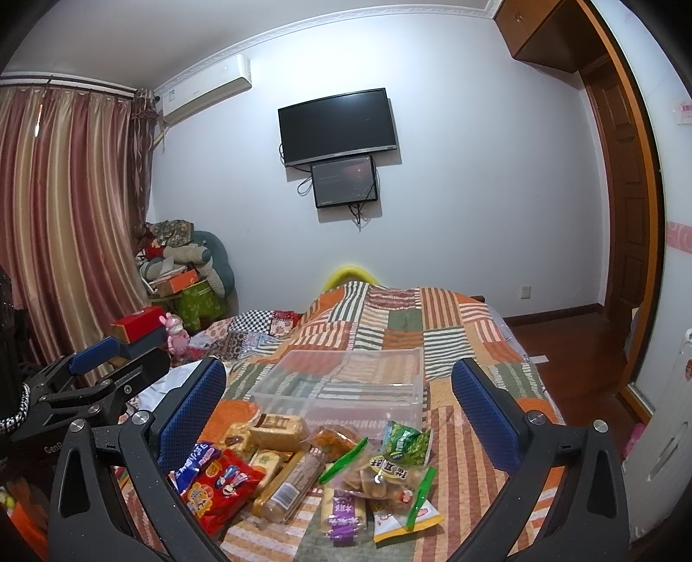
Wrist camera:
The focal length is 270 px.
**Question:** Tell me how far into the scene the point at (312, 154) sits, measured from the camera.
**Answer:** The picture puts the point at (312, 154) at a depth of 1.53 meters.

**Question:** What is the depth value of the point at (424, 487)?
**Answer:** The distance between the lens and the point at (424, 487) is 0.21 meters.

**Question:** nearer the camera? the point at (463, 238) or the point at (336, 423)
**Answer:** Between the point at (463, 238) and the point at (336, 423), the one closer to the camera is the point at (336, 423).

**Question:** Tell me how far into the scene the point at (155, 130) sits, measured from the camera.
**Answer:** The distance between the lens and the point at (155, 130) is 1.70 meters.

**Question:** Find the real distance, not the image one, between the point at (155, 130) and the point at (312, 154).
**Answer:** The point at (312, 154) lies at a distance from the point at (155, 130) of about 1.63 meters.

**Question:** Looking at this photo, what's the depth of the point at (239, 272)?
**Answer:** The point at (239, 272) has a depth from the camera of 1.93 meters.

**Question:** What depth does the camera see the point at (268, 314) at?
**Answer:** The depth of the point at (268, 314) is 1.25 meters.

